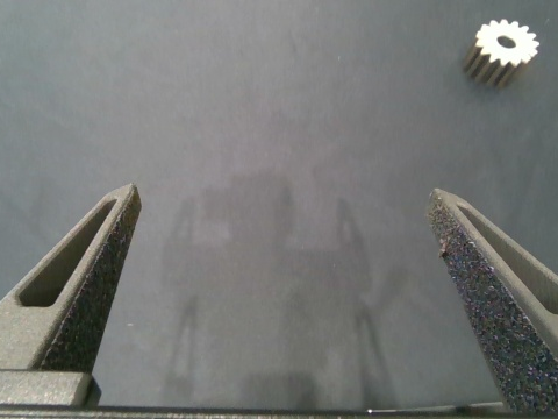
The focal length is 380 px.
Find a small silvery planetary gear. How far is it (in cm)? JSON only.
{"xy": [503, 50], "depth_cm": 26.8}
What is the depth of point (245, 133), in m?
0.281
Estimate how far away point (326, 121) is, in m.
0.282
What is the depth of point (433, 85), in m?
0.290
